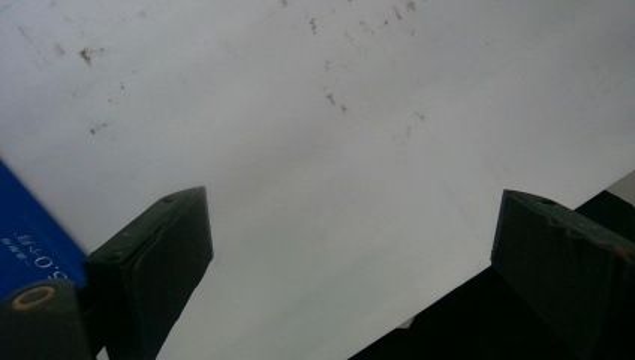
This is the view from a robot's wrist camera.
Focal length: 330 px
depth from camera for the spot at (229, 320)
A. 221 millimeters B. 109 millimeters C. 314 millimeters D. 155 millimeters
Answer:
A
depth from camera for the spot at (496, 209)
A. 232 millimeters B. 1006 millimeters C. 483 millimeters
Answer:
A
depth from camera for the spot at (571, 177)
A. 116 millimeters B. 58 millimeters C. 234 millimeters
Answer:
C
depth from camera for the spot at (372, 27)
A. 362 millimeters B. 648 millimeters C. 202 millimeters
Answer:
C
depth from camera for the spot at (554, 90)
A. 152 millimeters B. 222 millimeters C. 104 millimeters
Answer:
B
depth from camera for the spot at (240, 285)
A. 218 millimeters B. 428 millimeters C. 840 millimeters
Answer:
A
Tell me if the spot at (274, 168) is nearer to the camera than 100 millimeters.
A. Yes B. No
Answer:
B
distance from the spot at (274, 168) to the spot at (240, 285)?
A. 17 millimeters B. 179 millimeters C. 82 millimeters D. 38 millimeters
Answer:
C
